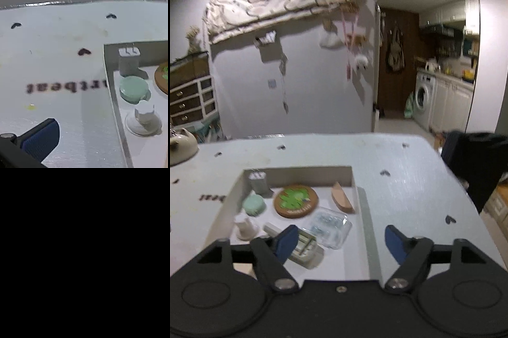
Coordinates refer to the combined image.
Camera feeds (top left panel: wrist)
Is the white knob seen at [144, 116] at less than 200 mm from the camera? (yes/no)
No.

Give the 3D distance separating the white charger seen at [128, 60] and the spot at pixel [22, 36].
Somewhere around 280 mm.

What's the camera's distance to the green round case seen at [133, 89]?
Maybe 395 mm.

I'd like the distance from the camera to the spot at pixel [85, 124].
Its depth is about 369 mm.

The green round case seen at [133, 89] and the white knob seen at [144, 116]: distance?
Approximately 73 mm.

the white charger seen at [128, 60] further from lens than the spot at pixel [5, 53]
(yes/no)
No.

Tell me the distance from the camera to the shallow white box seen at [165, 44].
The shallow white box seen at [165, 44] sits about 440 mm away.

What's the extra depth of the spot at pixel [22, 36] beyond the spot at pixel [135, 91]?
It's 172 mm farther away.

